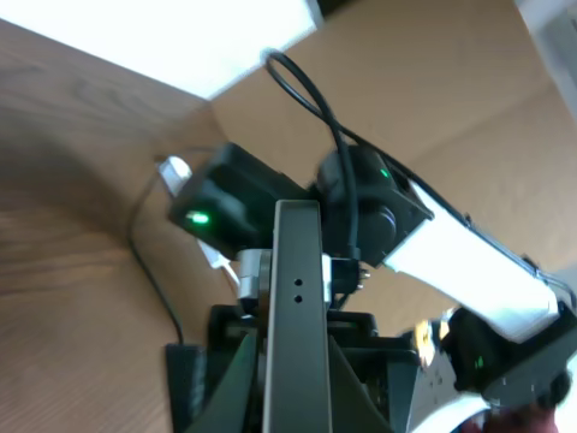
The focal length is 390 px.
Q: Find the depth of the spot at pixel 421,140.
A) 971 mm B) 530 mm
A: A
Q: The spot at pixel 72,271 is it farther from camera than the spot at pixel 107,189?
A) Yes B) No
A: B
Q: whats closer to the camera the spot at pixel 241,190 or the spot at pixel 78,60
A) the spot at pixel 78,60 B) the spot at pixel 241,190
A: B
Q: Let me know the depth of the spot at pixel 59,194.
A) 648 mm B) 460 mm C) 914 mm D) 326 mm
A: B
Q: Give me the depth of the spot at pixel 238,368.
A) 155 mm B) 18 mm C) 76 mm D) 37 mm
A: C
Q: need distance the spot at pixel 107,189 to the spot at pixel 241,190
A) 218 mm B) 129 mm C) 369 mm
A: C
